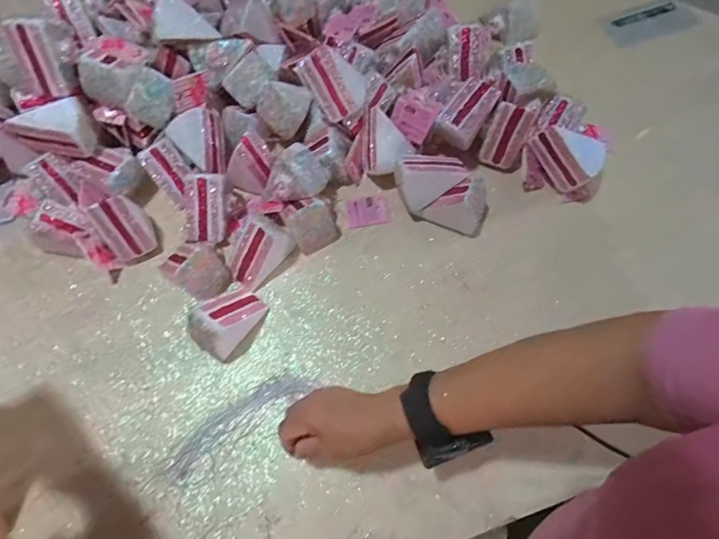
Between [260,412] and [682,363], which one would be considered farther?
[260,412]

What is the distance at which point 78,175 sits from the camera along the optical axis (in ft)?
2.005

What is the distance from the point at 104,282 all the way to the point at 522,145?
63.8 cm

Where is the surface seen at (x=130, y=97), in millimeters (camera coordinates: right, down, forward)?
(-313, -235, 577)

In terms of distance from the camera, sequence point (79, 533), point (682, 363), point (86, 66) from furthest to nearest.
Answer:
point (86, 66) → point (79, 533) → point (682, 363)

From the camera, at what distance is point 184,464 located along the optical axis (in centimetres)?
48.8

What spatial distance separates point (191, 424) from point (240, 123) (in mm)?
427

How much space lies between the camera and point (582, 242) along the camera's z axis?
679 millimetres

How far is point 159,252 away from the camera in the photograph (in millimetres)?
603

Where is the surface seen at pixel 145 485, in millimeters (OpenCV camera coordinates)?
(-240, 243, 476)

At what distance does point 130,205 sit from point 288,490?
1.347ft

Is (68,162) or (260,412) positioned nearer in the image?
(260,412)

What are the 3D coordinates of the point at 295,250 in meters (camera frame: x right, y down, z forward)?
(-0.089, -0.026, 0.596)

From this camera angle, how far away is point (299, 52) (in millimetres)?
701

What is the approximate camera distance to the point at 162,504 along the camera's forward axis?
0.470m

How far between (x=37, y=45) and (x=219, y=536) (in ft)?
2.098

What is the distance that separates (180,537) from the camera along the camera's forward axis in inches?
17.99

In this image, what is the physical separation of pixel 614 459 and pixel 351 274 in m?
0.369

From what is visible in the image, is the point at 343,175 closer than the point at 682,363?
No

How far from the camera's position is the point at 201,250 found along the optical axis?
53.1cm

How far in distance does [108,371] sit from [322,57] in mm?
496

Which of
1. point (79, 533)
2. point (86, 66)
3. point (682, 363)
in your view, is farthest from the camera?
point (86, 66)

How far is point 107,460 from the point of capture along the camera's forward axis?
0.488 metres
